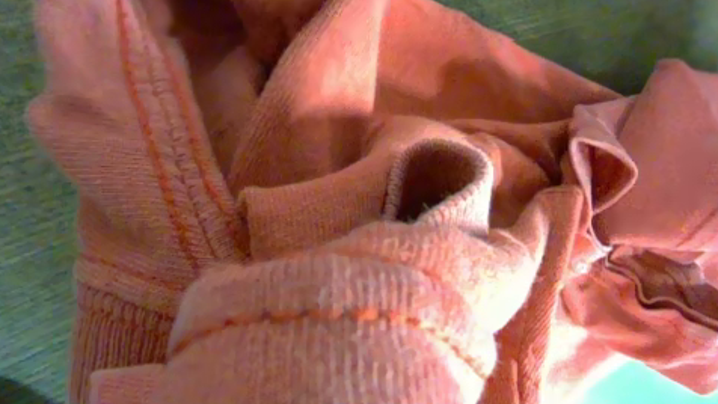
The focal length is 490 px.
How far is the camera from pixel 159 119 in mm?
108

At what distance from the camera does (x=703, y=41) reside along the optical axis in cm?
29.1

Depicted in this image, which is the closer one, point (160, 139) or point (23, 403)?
point (160, 139)

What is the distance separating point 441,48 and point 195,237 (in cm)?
12.2

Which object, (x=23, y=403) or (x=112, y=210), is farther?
(x=23, y=403)

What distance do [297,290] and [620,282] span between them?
8.28 inches

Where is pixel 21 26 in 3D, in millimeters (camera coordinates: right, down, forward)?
(-84, -44, 119)

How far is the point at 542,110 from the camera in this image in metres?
0.209

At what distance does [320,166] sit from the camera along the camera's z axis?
128 millimetres

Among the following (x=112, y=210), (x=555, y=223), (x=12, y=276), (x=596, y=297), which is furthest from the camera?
(x=596, y=297)

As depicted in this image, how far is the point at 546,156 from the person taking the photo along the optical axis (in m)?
0.195

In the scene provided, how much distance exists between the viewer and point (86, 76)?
0.106 m

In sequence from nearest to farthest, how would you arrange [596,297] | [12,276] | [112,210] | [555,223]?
[112,210]
[12,276]
[555,223]
[596,297]

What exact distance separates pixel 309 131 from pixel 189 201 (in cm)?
3.9

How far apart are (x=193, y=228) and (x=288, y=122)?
0.040 m

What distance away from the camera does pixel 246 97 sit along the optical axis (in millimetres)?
141

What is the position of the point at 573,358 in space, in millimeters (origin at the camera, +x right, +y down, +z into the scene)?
(108, 79, 247)

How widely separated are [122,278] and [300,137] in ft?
0.178

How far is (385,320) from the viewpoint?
0.205 ft

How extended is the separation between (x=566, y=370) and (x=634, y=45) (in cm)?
16.9

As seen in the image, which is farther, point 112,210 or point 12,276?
point 12,276

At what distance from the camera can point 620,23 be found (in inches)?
9.69

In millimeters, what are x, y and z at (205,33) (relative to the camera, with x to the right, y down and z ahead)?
(-44, -48, 140)
